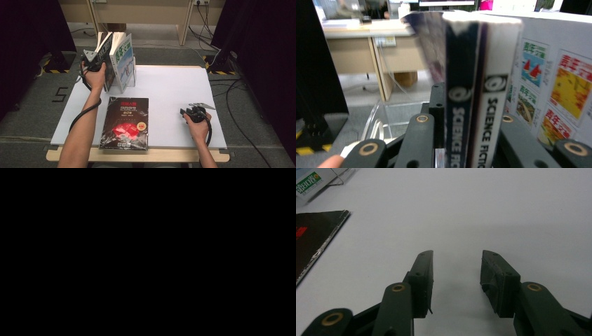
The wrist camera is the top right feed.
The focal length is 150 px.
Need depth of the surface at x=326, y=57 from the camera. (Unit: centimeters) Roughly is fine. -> 96 cm
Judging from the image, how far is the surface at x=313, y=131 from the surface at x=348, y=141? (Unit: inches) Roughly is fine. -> 12 in
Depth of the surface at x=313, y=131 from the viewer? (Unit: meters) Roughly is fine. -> 1.16 m
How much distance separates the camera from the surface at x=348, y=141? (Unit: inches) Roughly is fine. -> 45 in
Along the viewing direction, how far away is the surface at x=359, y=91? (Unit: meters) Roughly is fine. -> 1.77 m
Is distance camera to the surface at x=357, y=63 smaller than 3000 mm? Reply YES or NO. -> YES
